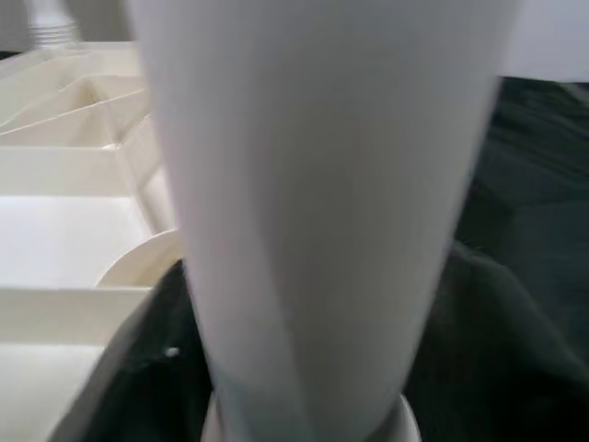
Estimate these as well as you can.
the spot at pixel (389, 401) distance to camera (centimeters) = 6
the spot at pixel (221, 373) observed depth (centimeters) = 6
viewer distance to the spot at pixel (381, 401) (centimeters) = 6
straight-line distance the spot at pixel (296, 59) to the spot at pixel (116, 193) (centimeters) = 24
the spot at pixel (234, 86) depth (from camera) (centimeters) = 5
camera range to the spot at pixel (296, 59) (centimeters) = 5
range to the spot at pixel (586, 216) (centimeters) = 26
